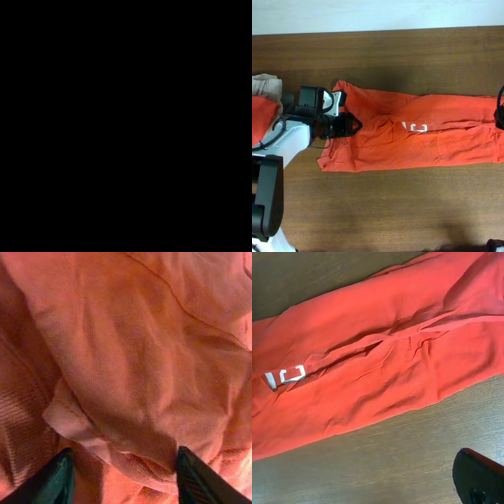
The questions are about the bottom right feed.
**Question:** Ignoring left-right and up-down, how far ahead of the fingers along the approach axis is the shirt seen at column 351, row 372?
**Answer:** About 277 millimetres.

**Question:** In which direction and by how much should the end effector translate sideways to align with the shirt seen at column 351, row 372?
**Answer:** Right by 2 millimetres.

